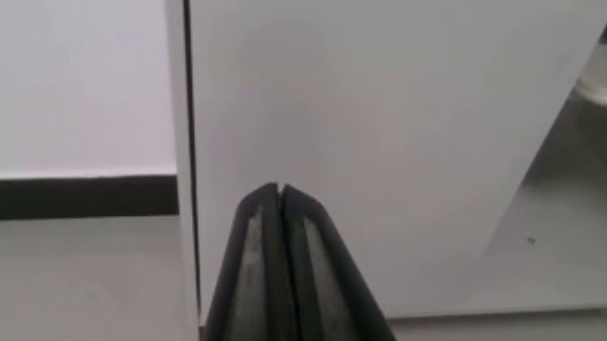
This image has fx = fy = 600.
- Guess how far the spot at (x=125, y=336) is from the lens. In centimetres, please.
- 61.9 cm
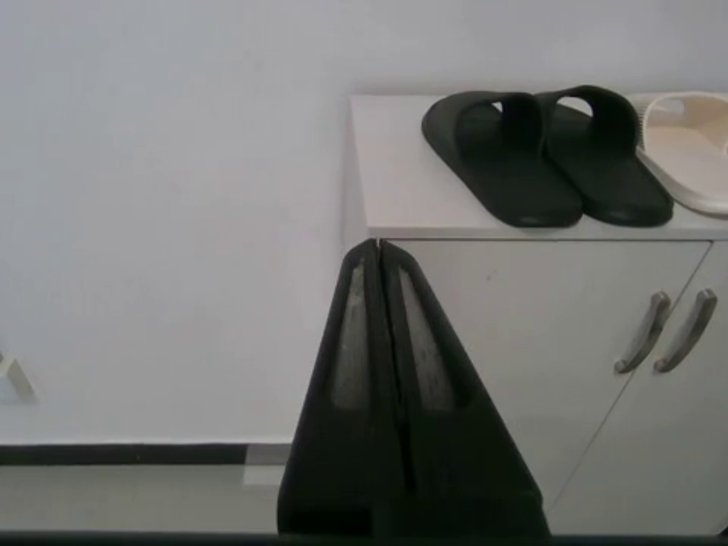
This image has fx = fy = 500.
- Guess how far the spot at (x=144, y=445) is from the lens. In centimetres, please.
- 86.8 cm
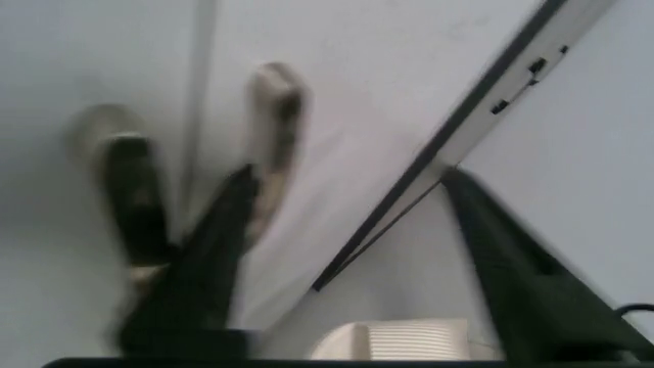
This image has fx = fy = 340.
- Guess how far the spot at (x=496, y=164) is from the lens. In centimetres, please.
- 121.7 cm
